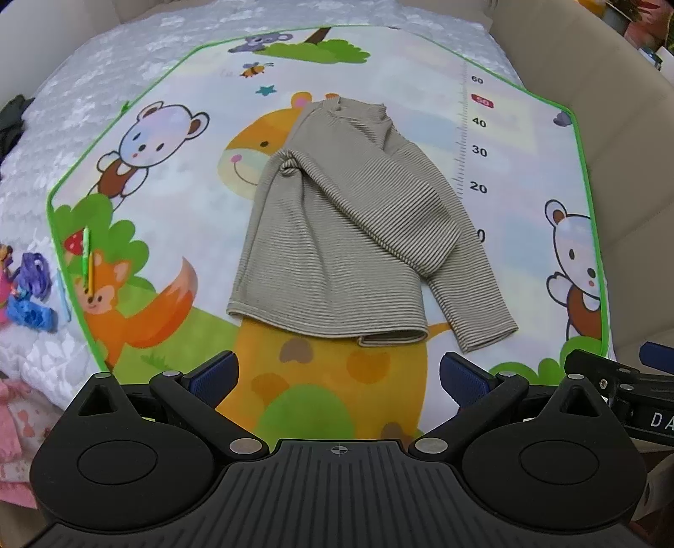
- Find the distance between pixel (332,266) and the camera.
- 389 mm
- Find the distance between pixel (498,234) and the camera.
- 438 mm
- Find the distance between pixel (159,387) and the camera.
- 81 mm
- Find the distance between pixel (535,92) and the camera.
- 650 mm
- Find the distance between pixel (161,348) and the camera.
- 345 mm
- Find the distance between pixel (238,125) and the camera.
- 502 mm
